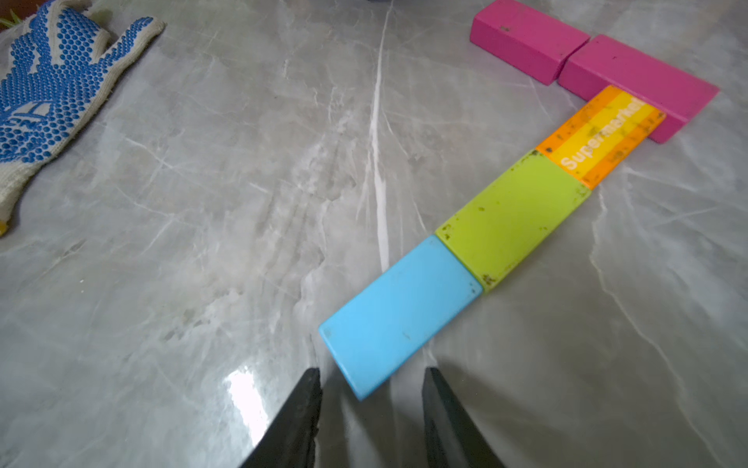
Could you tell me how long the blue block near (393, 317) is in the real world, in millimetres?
57 millimetres

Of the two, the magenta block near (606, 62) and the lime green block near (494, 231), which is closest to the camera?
the lime green block

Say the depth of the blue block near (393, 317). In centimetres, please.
9.6 centimetres

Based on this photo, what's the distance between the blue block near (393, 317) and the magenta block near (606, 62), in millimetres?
164 millimetres

